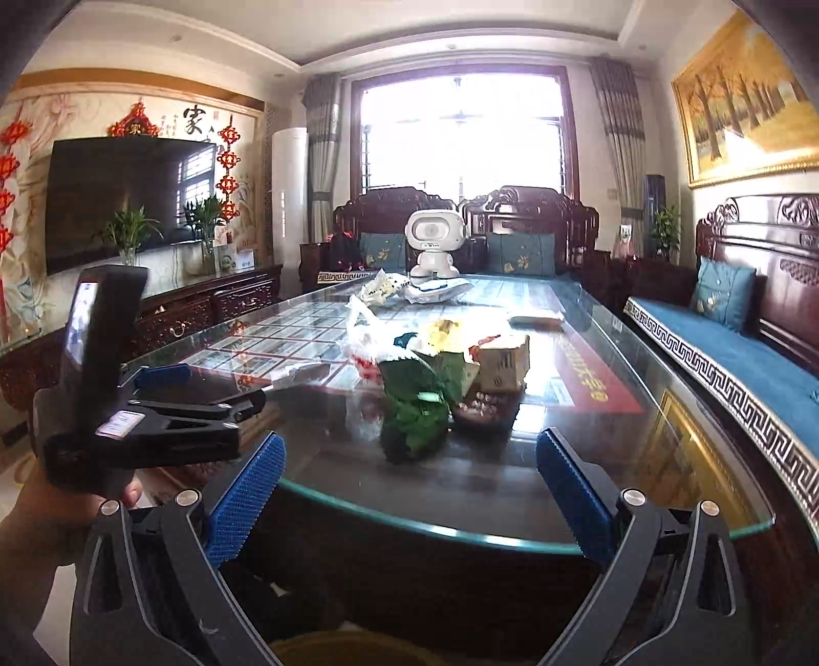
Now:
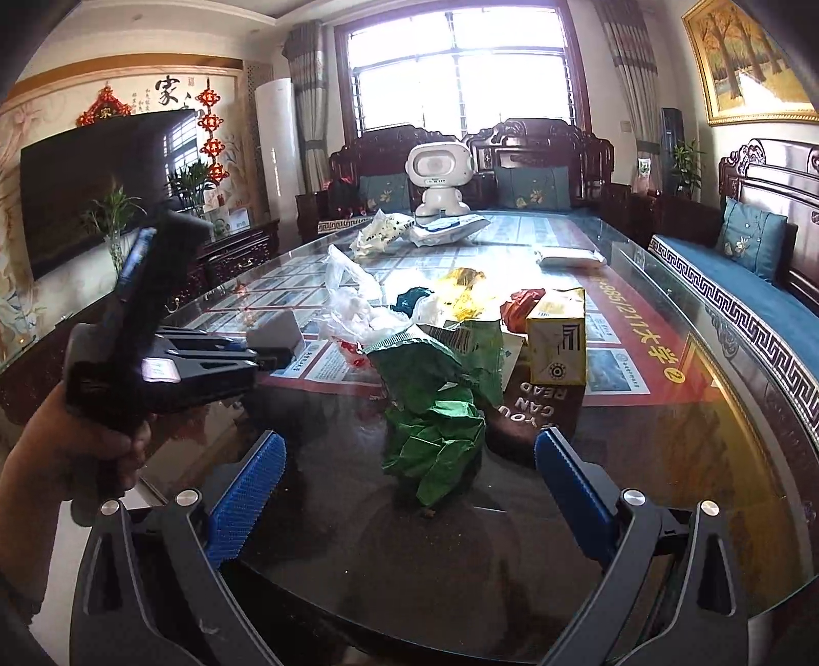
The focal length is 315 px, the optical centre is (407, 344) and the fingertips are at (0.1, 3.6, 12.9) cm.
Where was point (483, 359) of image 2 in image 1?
[451, 374]
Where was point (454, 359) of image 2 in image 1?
[432, 372]
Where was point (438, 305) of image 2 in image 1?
[424, 344]
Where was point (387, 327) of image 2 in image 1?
[390, 351]
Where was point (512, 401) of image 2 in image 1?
[469, 402]
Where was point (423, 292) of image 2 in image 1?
[414, 335]
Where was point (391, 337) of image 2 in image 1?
[394, 355]
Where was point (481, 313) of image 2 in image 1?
[452, 348]
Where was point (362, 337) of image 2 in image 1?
[374, 355]
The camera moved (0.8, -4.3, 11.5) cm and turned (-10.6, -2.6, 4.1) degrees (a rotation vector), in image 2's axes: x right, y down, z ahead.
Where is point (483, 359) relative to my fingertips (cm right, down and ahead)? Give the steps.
Match in image 1: (451, 374)
Lens distortion: small
With the camera's turn undone = (451, 374) rotated by (10.6, 2.6, -4.1) degrees = (466, 312)
Parallax in y = 312 − 359 = -47 px
Pixels from centre = 312 − 344 = -32 px
Depth = (focal length × move down − pixels from centre × move ahead) / parallax = (315 × (-4.3) − (-32) × 11.5) / (-47) = (-1354.5 − (-368)) / (-47) = -986.5 / (-47) = 21.0 cm
Right of the camera = (x − centre x) × depth / focal length = (483 − 407) × 21.0 / 315 = 5.1 cm
Down from the camera = (y − centre y) × depth / focal length = (359 − 344) × 21.0 / 315 = 1.0 cm
Offset = (right, down, depth) − fingertips = (5.1, 1.0, 21.0) − (0.1, 3.6, 12.9) = (5.0, -2.6, 8.1) cm
Would the fingertips close on that exact spot? no
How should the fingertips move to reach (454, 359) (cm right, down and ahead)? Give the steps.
Match in image 1: (432, 372)
Lens distortion: small
With the camera's turn undone = (432, 372) rotated by (10.6, 2.6, -4.1) degrees = (446, 311)
Parallax in y = 311 − 359 = -48 px
Pixels from centre = 311 − 344 = -33 px
Depth = (focal length × move down − pixels from centre × move ahead) / parallax = (315 × (-4.3) − (-33) × 11.5) / (-48) = (-1354.5 − (-379.5)) / (-48) = -975 / (-48) = 20.3 cm
Right of the camera = (x − centre x) × depth / focal length = (454 − 407) × 20.3 / 315 = 3.0 cm
Down from the camera = (y − centre y) × depth / focal length = (359 − 344) × 20.3 / 315 = 1.0 cm
Offset = (right, down, depth) − fingertips = (3.0, 1.0, 20.3) − (0.1, 3.6, 12.9) = (2.9, -2.6, 7.4) cm
Would the fingertips close on that exact spot? no
